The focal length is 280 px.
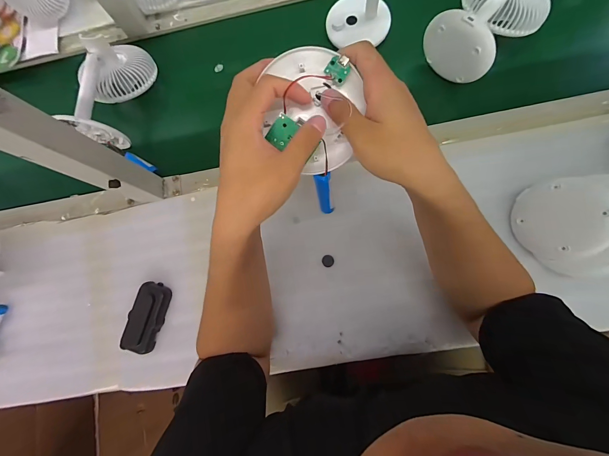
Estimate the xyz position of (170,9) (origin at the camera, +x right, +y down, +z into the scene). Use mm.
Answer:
(-268, -438, 571)

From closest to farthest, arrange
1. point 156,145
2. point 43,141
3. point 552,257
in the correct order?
point 43,141 → point 552,257 → point 156,145

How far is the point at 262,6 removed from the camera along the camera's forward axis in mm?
548

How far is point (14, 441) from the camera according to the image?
32.77 inches

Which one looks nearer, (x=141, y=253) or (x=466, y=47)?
(x=466, y=47)

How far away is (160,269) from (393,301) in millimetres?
375

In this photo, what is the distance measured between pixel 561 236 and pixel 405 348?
251mm

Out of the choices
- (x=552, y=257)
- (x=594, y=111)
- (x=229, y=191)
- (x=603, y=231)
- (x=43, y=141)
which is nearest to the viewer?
(x=229, y=191)

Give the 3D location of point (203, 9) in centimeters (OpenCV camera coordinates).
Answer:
(-19.5, -42.2, 55.1)

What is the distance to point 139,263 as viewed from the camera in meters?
0.480

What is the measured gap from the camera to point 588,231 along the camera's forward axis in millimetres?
348

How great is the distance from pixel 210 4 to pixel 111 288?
22.01 inches

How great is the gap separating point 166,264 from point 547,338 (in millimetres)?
504

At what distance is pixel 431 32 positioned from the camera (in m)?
0.432

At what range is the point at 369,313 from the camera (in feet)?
1.382

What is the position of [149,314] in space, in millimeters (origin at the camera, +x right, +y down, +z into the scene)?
(-241, 134, 444)

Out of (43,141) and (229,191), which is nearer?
(229,191)

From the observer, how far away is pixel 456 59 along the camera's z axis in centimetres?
43.2

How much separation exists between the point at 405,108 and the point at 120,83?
500mm

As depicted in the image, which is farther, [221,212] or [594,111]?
[594,111]

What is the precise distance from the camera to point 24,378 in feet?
1.639

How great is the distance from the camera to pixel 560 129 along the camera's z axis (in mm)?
461

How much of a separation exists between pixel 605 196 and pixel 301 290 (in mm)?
401
